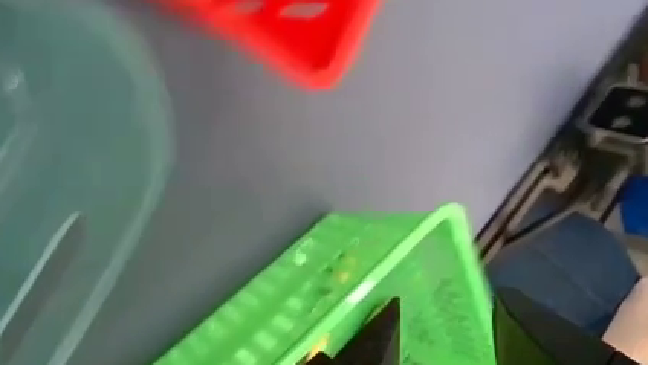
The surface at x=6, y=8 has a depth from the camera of 10.0 centimeters.
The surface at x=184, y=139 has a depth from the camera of 15.8 centimeters.
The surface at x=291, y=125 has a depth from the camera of 17.7 centimeters.
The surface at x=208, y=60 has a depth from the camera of 15.8 centimeters.
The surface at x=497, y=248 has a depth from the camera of 26.3 centimeters.
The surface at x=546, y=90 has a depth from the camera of 26.6 centimeters.
